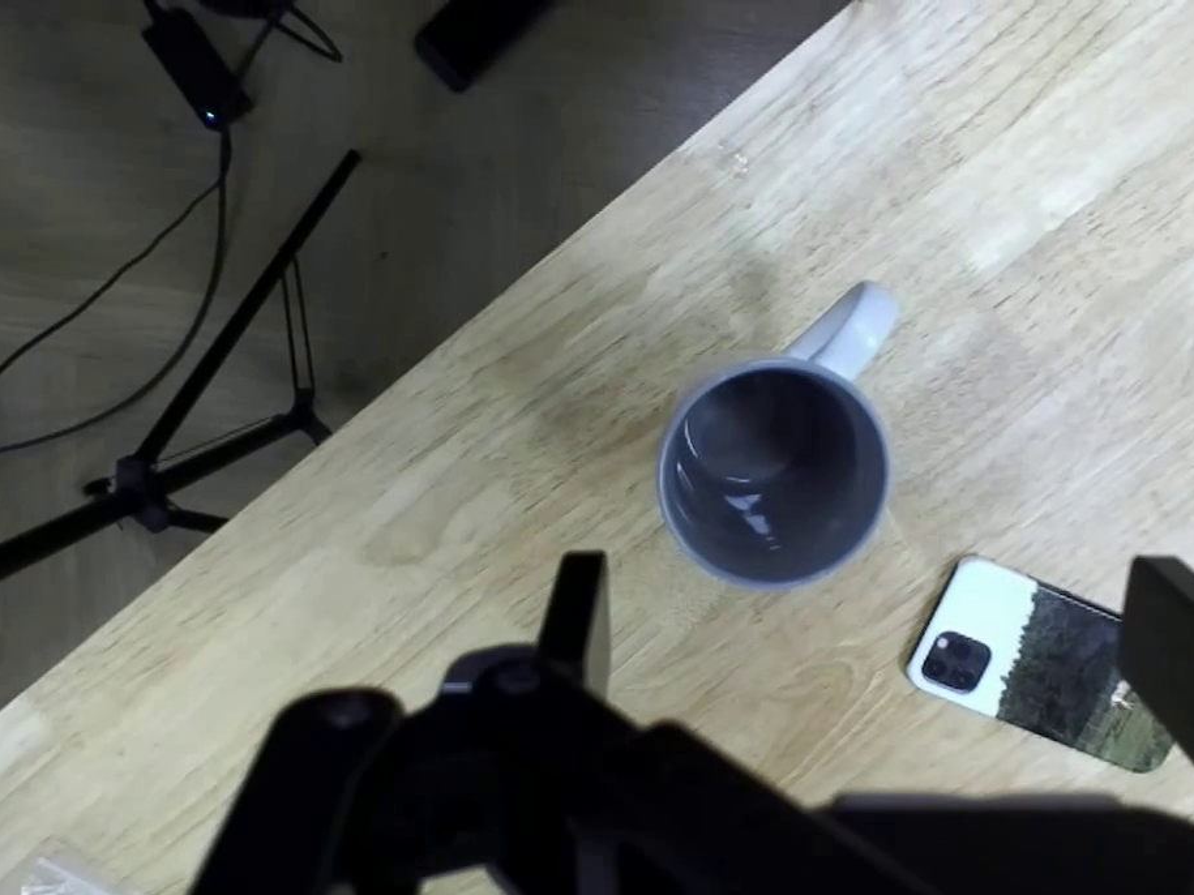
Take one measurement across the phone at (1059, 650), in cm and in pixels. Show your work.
Actual span: about 7.5 cm
Opposite edges: (1028, 730), (1080, 598)
Span in pixels = sqrt((1080 - 1028)^2 + (730 - 598)^2) = 142 px
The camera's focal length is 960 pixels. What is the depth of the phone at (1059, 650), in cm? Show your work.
Depth = focal length * actual span / span in pixels = 960 * 7.5 / 142 = 50.7 cm
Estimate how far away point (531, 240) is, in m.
1.118
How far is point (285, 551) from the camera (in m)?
0.472
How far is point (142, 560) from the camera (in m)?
1.181
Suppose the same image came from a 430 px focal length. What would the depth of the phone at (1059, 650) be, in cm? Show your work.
Depth = focal length * actual span / span in pixels = 430 * 7.5 / 142 = 22.7 cm
